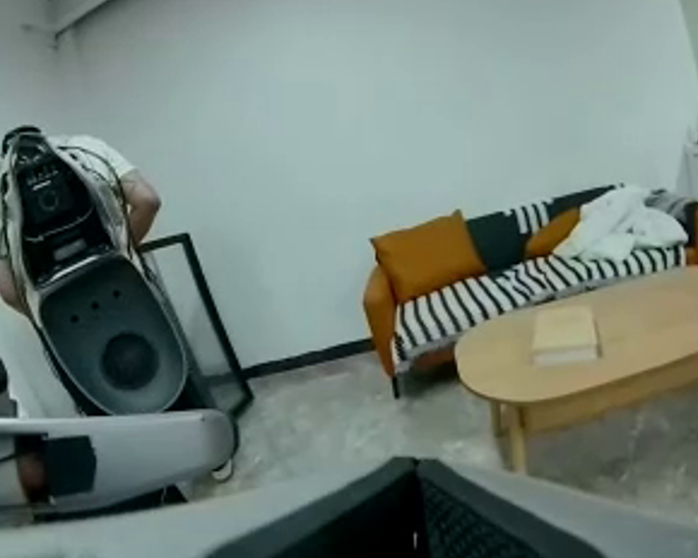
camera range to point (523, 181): 184.2 centimetres
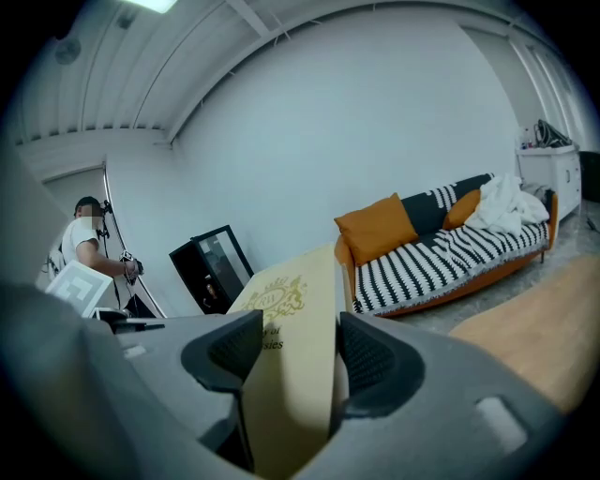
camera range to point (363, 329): 6.2 centimetres
